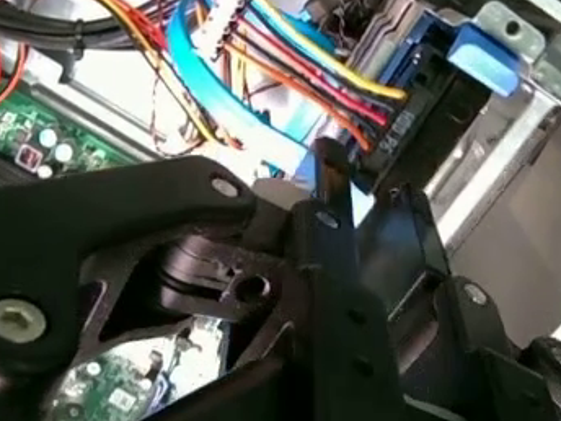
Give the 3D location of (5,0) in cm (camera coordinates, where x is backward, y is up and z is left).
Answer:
(-25.8, 8.1, 10.6)

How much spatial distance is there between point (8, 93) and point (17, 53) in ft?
0.07

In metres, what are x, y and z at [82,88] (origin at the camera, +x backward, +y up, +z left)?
(-0.321, 0.059, 0.095)

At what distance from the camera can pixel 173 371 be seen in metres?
0.36

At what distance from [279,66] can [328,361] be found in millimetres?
91

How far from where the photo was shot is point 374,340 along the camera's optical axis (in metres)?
0.09

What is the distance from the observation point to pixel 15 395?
0.219 feet

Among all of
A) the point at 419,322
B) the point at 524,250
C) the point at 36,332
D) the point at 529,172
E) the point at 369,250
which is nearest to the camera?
the point at 36,332

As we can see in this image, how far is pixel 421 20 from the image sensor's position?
161 mm

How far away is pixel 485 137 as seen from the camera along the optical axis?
0.542 ft

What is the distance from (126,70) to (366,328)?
0.26m

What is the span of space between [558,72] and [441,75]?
2.8 cm

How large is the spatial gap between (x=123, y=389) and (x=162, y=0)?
0.722 ft

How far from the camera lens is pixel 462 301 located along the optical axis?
11.8cm

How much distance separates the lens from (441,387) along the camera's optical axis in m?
0.11

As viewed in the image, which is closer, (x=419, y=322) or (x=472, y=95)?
(x=419, y=322)

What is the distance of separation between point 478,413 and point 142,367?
29.6 cm

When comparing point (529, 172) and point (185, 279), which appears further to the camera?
point (529, 172)

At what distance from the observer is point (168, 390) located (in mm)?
365

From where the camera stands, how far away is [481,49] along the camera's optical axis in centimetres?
14.5

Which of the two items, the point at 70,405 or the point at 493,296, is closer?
the point at 493,296

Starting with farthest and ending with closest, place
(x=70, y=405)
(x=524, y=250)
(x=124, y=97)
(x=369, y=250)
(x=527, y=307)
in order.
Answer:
(x=70, y=405) → (x=124, y=97) → (x=524, y=250) → (x=527, y=307) → (x=369, y=250)

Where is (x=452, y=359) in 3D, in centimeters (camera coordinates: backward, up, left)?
(-10.7, -2.5, -2.9)
